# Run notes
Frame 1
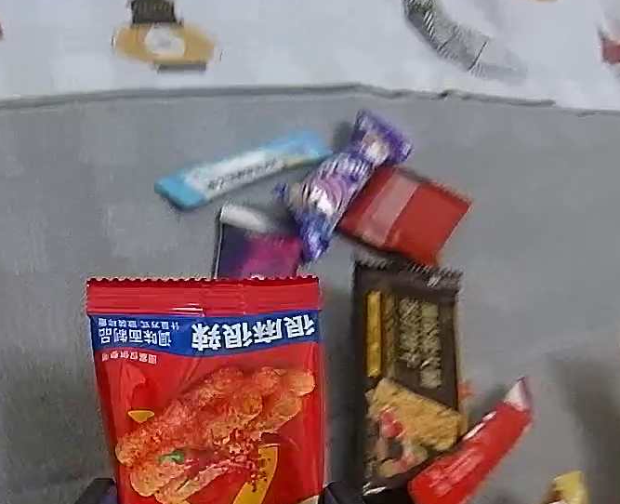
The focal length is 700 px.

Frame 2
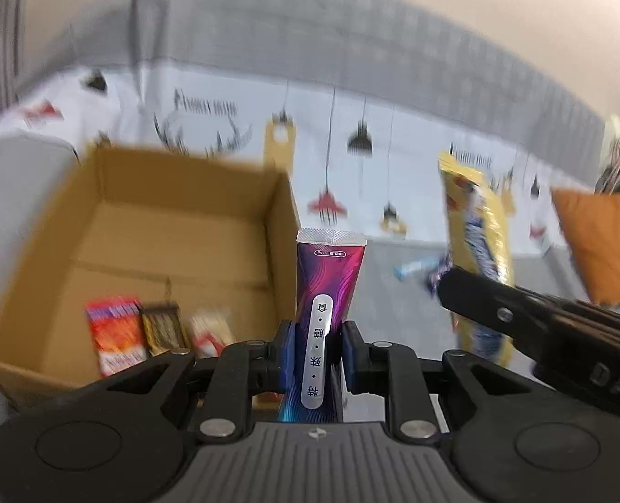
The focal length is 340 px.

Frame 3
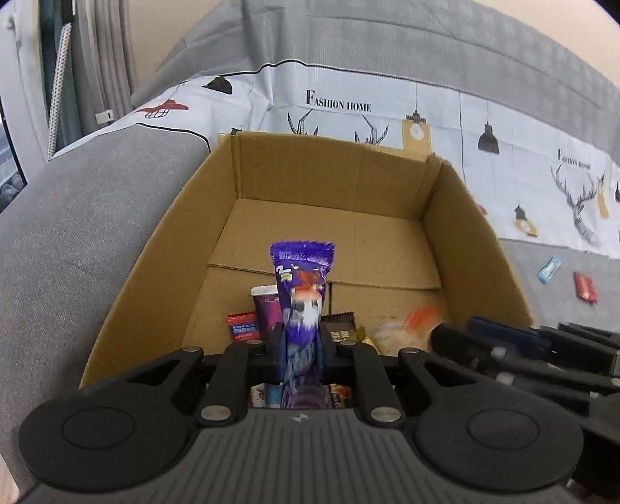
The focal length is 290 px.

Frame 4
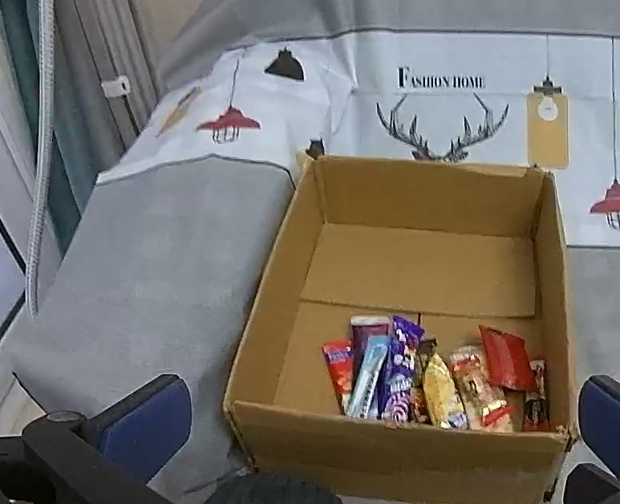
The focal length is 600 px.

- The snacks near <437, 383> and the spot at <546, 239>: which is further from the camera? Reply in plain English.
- When the snacks near <437, 383> and the spot at <546, 239> are compared by camera distance, the farther is the spot at <546, 239>.
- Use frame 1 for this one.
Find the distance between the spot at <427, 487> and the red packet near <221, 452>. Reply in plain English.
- The distance from the spot at <427, 487> to the red packet near <221, 452> is 10.8 cm.
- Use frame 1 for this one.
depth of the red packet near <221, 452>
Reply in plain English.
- The red packet near <221, 452> lies at roughly 14.4 cm from the camera.
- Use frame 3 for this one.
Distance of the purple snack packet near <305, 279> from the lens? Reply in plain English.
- The purple snack packet near <305, 279> has a depth from the camera of 15.4 cm.
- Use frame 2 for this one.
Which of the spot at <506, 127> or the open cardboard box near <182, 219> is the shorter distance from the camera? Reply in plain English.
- From the camera's viewpoint, the closer of the spot at <506, 127> and the open cardboard box near <182, 219> is the open cardboard box near <182, 219>.
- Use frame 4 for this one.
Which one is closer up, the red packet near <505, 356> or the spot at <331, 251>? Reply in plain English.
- In the comparison between the red packet near <505, 356> and the spot at <331, 251>, the closer to the camera is the red packet near <505, 356>.
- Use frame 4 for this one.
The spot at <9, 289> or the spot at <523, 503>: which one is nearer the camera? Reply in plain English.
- Comparing how far the spot at <9, 289> and the spot at <523, 503> are from the camera, the nearer is the spot at <523, 503>.
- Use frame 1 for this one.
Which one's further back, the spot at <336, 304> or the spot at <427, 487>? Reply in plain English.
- Of the two, the spot at <336, 304> and the spot at <427, 487>, the farther is the spot at <336, 304>.
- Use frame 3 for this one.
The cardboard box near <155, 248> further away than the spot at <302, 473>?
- yes
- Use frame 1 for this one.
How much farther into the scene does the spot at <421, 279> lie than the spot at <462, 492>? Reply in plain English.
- Along the viewing axis, the spot at <421, 279> lies beyond the spot at <462, 492> by 6.1 cm.
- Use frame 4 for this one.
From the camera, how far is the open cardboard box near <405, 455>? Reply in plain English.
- Seen from the camera, the open cardboard box near <405, 455> lies at a depth of 47.1 cm.
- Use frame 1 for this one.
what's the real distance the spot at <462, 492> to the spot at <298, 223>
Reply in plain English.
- The vector from the spot at <462, 492> to the spot at <298, 223> has a length of 14.8 cm.
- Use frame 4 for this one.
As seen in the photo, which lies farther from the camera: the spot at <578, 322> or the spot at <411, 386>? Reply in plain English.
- Of the spot at <578, 322> and the spot at <411, 386>, the more remote from the camera is the spot at <578, 322>.
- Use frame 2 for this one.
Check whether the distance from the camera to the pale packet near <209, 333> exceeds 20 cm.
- yes
